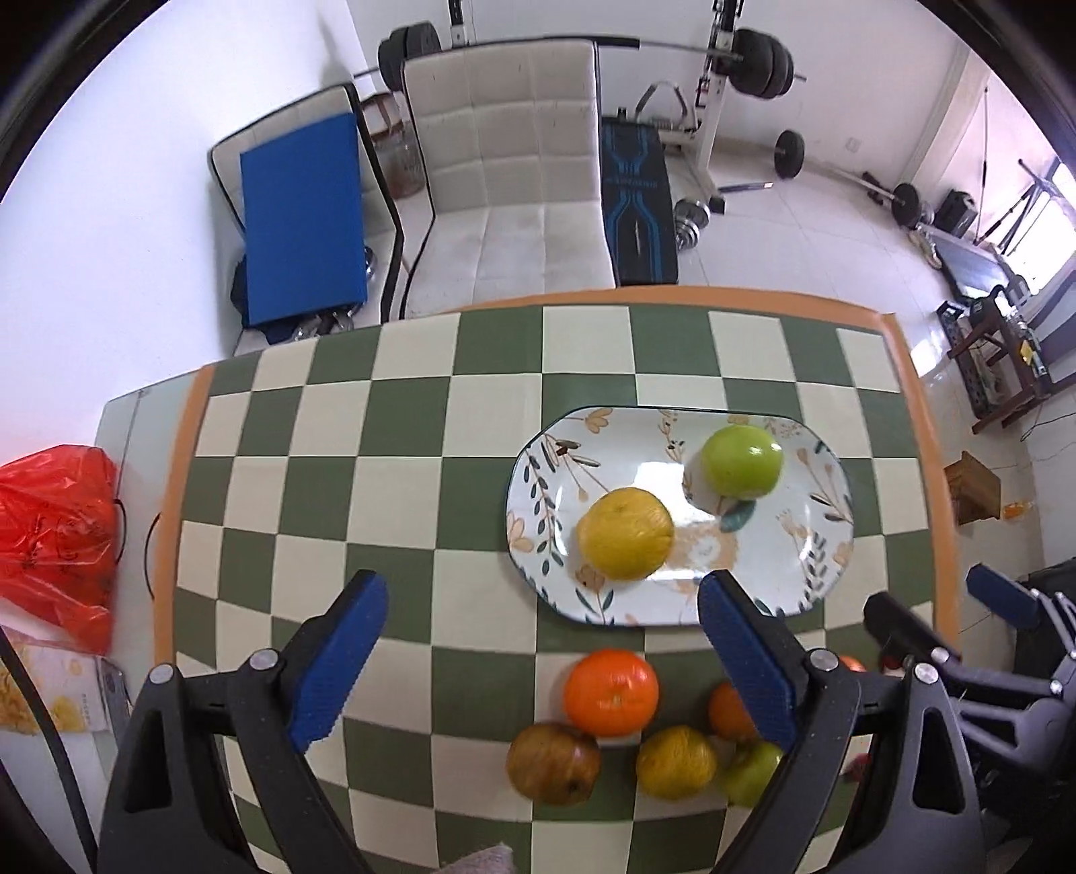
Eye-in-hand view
Of the round green apple at (x=741, y=456) and the pale oval patterned plate at (x=786, y=544), the narrower object in reality is the round green apple.
With the brownish-gold pear-like fruit at (x=555, y=763) as the reference, the pale oval patterned plate at (x=786, y=544) lies to the right in the picture.
The brownish-gold pear-like fruit at (x=555, y=763) sits, compared with the round green apple at (x=741, y=456), to the left in the photo.
The way the pale oval patterned plate at (x=786, y=544) must go, vertically in the frame, to land at the brownish-gold pear-like fruit at (x=555, y=763) is down.
Vertical direction in the photo, the yellow lemon-like fruit at (x=625, y=535) to the brownish-gold pear-like fruit at (x=555, y=763): down.
Toward the yellow lemon-like fruit at (x=625, y=535), the round green apple at (x=741, y=456) needs a camera-frame move of 9 centimeters left, 5 centimeters down and 2 centimeters back.
